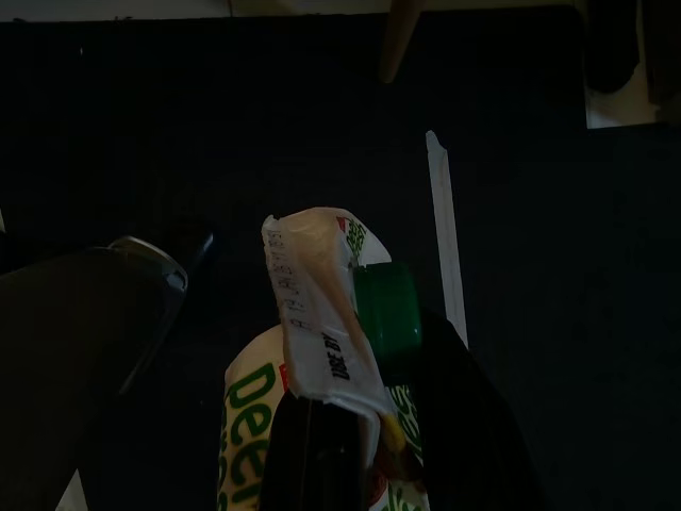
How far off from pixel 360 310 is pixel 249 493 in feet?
0.22

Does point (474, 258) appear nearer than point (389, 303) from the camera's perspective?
No

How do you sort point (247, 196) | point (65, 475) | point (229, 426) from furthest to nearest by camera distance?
1. point (247, 196)
2. point (65, 475)
3. point (229, 426)

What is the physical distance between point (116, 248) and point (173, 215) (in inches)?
13.70

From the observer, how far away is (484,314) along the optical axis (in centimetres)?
72.2

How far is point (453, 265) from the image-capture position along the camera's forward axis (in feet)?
2.32

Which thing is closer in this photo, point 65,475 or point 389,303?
point 389,303

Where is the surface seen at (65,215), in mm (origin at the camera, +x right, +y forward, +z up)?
(-410, 608, 46)

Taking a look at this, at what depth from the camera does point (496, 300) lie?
724mm

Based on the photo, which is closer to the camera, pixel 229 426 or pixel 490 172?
pixel 229 426

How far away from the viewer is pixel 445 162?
2.279 ft

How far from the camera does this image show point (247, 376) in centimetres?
12.7

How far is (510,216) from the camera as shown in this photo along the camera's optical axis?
2.362 ft

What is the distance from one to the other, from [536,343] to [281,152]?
1.776ft

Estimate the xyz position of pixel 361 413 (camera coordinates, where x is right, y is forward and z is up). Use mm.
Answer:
(2, 64, -25)

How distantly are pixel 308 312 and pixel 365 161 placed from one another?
0.62 m

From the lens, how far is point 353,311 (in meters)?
0.07

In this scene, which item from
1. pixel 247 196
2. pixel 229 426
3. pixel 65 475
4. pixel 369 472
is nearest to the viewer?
pixel 369 472

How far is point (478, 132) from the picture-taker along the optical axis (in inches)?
27.52

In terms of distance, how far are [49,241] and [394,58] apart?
560 millimetres

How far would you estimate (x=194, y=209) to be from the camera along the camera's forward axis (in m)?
0.64

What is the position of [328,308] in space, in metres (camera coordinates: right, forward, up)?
(-0.003, 0.072, -0.010)

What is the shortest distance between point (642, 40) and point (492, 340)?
586 millimetres
